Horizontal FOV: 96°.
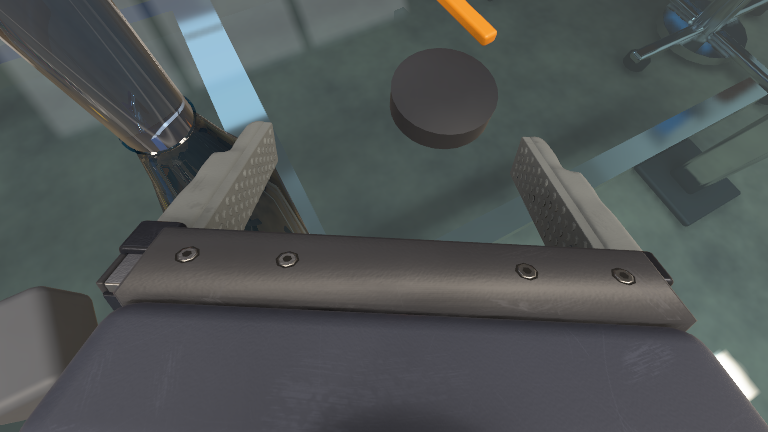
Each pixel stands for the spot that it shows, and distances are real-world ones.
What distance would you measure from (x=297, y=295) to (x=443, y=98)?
1.032 feet

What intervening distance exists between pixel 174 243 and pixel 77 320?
24.6 centimetres

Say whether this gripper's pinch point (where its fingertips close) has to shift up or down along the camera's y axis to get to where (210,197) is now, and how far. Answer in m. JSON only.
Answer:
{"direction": "down", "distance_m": 0.025}

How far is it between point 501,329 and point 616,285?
0.030 metres

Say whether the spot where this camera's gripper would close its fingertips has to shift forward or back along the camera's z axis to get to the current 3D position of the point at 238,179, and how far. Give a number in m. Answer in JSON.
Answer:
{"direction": "back", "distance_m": 0.041}

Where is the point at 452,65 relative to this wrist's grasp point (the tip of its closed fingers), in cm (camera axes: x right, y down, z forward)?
(6.5, -12.4, 19.7)

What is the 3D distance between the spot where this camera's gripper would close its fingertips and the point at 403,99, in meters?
0.202

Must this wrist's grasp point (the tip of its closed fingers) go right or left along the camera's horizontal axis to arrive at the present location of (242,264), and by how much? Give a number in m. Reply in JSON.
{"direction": "left", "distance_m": 0.035}

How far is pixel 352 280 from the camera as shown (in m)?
0.069

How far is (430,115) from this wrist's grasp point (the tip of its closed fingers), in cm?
19.2

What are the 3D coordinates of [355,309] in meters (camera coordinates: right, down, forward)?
(-0.005, 0.018, 0.065)

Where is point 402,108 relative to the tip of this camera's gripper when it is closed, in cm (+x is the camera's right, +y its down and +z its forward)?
(1.3, -7.5, 18.1)

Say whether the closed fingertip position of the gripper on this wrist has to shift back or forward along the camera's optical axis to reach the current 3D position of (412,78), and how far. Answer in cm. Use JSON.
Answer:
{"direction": "forward", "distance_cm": 19.0}

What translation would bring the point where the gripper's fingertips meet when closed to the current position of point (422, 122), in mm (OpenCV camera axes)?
(32, -59, 175)

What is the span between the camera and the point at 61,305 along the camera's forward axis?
0.766ft

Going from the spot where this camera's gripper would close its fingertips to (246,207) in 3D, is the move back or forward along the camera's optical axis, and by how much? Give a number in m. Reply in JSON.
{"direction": "back", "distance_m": 0.032}

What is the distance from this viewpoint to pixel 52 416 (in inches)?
1.85

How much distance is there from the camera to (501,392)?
53 millimetres

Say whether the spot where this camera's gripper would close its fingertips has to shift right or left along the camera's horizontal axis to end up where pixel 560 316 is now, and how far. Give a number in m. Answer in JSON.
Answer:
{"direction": "right", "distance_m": 0.028}

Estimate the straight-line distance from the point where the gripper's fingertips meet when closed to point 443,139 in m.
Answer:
0.194
